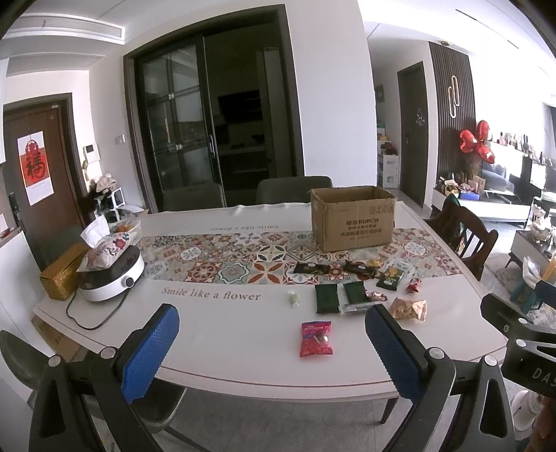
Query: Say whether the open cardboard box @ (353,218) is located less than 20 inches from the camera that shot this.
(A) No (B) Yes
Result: (A) No
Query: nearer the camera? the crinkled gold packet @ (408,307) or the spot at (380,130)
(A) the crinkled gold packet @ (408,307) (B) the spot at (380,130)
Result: (A) the crinkled gold packet @ (408,307)
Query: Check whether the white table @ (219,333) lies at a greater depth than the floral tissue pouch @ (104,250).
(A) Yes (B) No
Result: (B) No
